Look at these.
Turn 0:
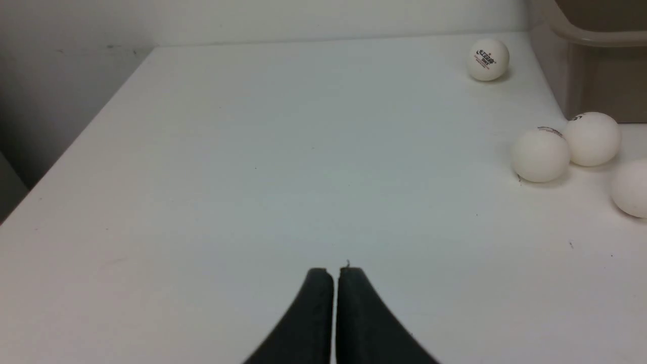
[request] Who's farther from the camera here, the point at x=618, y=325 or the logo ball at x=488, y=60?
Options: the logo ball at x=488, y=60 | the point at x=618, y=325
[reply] the logo ball at x=488, y=60
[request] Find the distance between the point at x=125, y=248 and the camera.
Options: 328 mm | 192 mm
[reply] 328 mm
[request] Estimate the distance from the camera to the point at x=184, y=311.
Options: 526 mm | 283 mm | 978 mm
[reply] 283 mm
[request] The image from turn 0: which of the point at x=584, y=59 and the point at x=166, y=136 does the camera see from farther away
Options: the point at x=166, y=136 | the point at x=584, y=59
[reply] the point at x=166, y=136
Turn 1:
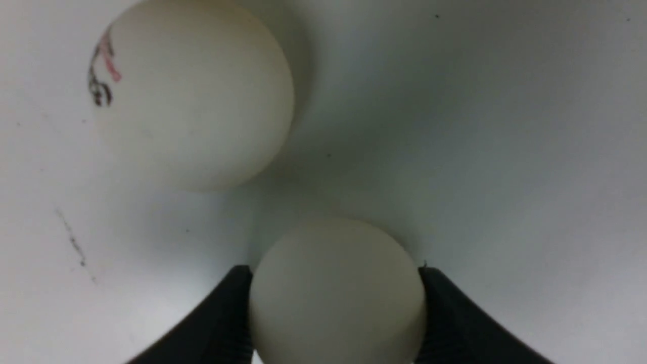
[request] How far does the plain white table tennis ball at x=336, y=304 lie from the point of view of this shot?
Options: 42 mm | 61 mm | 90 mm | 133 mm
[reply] 90 mm
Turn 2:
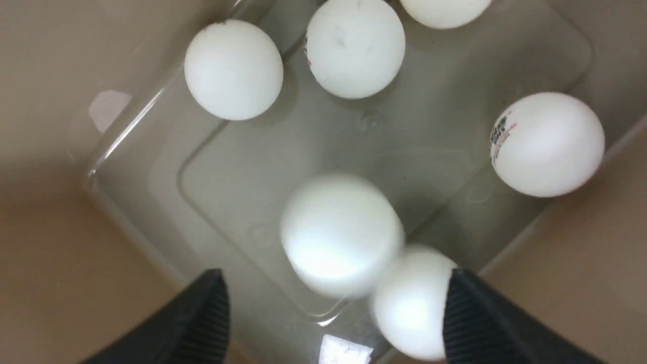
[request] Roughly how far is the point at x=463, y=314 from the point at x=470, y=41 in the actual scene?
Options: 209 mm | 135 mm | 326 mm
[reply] 135 mm
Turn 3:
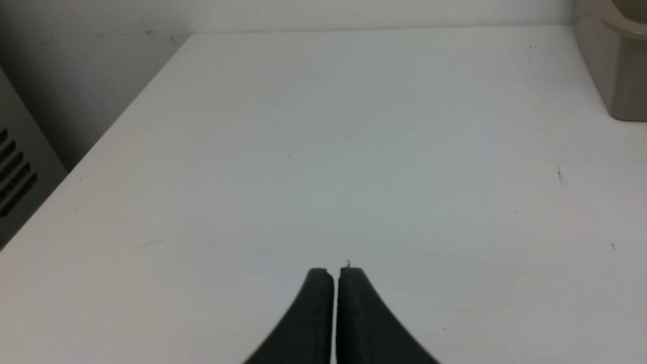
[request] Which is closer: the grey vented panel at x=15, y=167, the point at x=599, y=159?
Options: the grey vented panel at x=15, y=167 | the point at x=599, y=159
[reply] the point at x=599, y=159
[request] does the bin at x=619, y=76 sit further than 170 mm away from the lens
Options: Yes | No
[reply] Yes
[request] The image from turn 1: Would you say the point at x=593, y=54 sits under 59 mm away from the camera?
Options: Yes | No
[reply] No
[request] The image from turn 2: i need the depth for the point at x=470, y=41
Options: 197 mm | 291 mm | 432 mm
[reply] 197 mm
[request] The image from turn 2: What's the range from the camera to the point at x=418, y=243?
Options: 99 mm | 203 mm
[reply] 203 mm
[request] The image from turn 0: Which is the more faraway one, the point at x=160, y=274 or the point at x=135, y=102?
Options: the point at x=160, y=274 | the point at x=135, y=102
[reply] the point at x=135, y=102
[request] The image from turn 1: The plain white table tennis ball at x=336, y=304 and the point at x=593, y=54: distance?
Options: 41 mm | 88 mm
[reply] 88 mm
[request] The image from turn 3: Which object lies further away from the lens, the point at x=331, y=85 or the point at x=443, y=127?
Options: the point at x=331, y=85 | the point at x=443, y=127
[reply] the point at x=331, y=85
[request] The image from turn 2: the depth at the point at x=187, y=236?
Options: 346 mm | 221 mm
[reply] 221 mm
